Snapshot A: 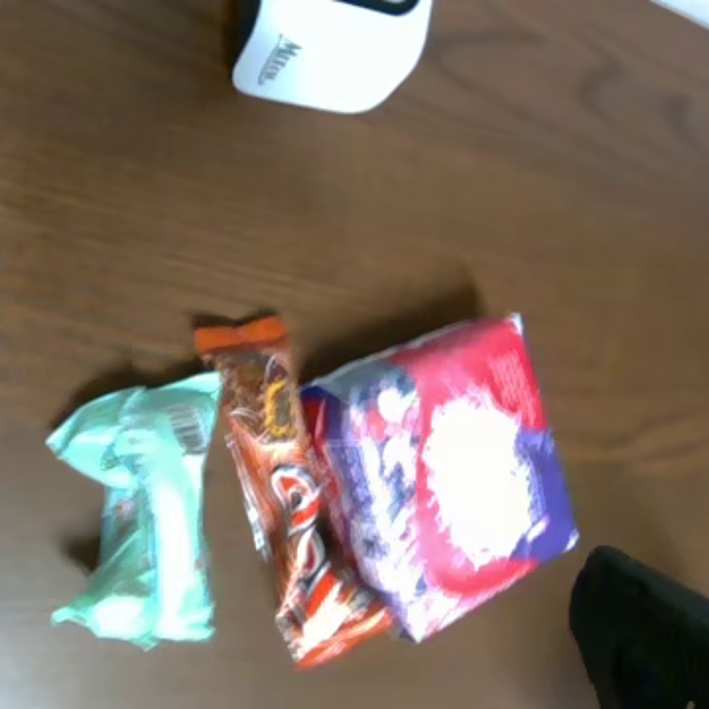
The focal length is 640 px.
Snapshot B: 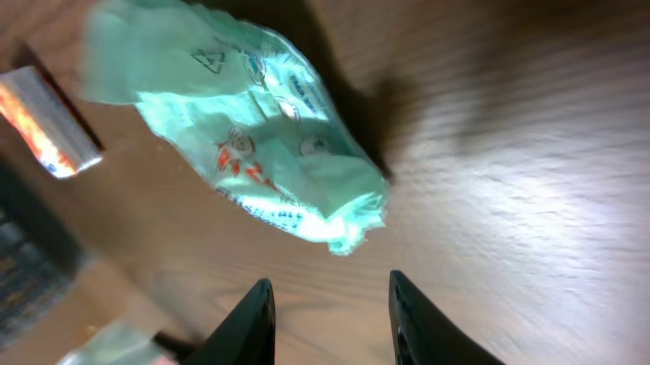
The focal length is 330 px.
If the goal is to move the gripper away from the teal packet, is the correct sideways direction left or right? Right.
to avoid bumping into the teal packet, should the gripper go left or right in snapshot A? Right.
